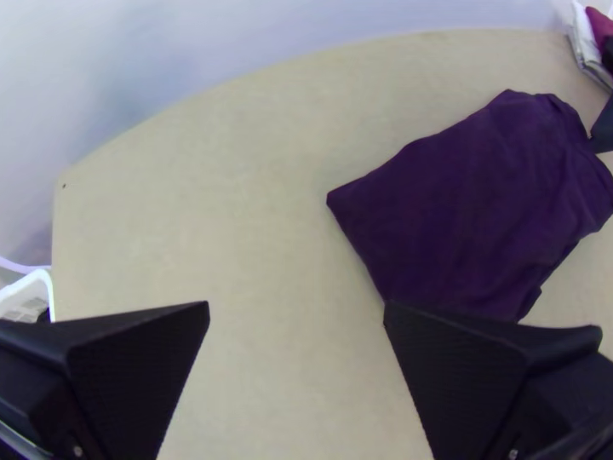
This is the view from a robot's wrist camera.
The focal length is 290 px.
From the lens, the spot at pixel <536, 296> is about 199mm away.
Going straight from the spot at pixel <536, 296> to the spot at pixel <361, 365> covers 171mm.
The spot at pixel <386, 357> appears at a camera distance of 211mm.
